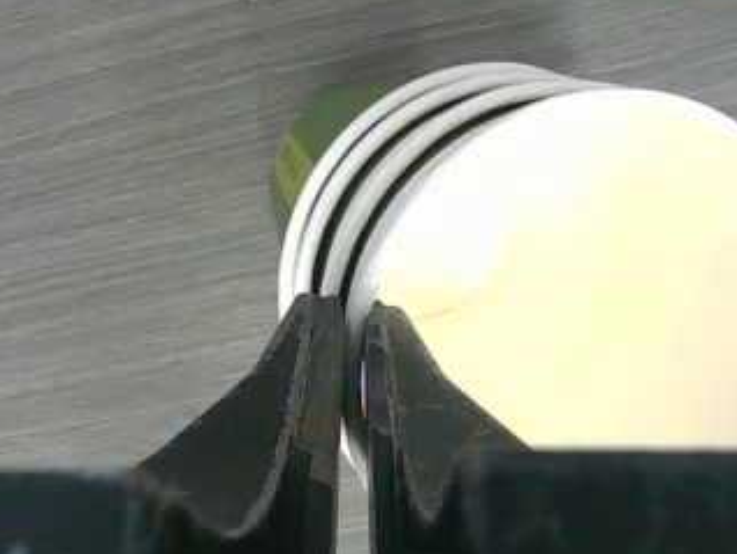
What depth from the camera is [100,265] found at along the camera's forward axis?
0.323m

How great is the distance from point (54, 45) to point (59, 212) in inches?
2.28

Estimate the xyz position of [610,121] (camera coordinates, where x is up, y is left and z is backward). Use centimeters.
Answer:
(2.9, -4.4, -16.5)

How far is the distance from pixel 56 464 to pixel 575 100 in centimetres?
27.2

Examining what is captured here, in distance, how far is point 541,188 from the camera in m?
0.210

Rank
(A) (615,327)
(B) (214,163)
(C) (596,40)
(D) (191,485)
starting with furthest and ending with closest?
(B) (214,163) → (C) (596,40) → (A) (615,327) → (D) (191,485)

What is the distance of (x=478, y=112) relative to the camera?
16.7cm

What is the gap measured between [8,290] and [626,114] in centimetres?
24.8

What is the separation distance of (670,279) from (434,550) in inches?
6.02

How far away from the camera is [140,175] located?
313 millimetres

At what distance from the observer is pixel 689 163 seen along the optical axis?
16.5cm

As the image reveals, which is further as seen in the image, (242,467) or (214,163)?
(214,163)

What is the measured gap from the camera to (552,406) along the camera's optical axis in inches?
7.81

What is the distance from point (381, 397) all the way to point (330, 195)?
0.081 meters

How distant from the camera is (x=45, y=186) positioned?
1.037 ft

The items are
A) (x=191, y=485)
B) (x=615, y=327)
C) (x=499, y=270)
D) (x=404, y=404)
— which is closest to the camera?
(x=191, y=485)

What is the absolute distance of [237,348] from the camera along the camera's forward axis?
1.078 feet

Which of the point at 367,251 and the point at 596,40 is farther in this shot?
the point at 596,40

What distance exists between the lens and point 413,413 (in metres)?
0.094

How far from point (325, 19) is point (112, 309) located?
12.8 cm

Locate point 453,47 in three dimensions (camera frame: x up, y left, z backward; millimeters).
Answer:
(75, -28, -293)

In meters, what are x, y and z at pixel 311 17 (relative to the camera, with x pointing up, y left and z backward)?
(0.086, 0.019, -0.293)

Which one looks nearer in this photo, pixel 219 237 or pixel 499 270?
pixel 499 270
